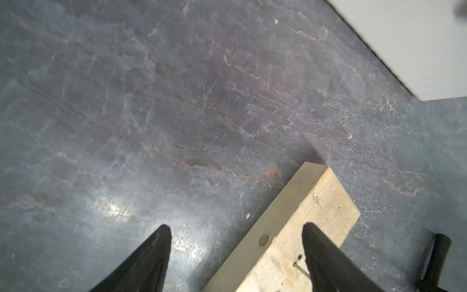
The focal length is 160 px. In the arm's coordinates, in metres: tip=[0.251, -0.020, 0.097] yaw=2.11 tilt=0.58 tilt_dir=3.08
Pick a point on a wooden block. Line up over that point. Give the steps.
Wooden block: pixel (313, 199)
Spot straight below the gripper: (207, 191)
Error right in the image ~ 0.108 m
Error up in the image ~ -0.009 m
Image right, in the arm's axes = (cos(yaw), sin(yaw)) = (cos(2.11), sin(2.11)) = (-0.513, 0.858)
Image up, in the arm's axes = (-sin(yaw), cos(yaw)) = (-0.858, -0.513)
Move = error right * image right + error up * image up = 0.108 * (-0.513, 0.858) + (-0.009) * (-0.858, -0.513) = (-0.048, 0.097) m
Target = tip + move = (0.251, -0.020) + (-0.048, 0.097) = (0.203, 0.077) m
Length of the move = sqrt((-0.048)**2 + 0.097**2) = 0.108 m
Already lined up (within 0.02 m)? 0.108 >= 0.02, so no
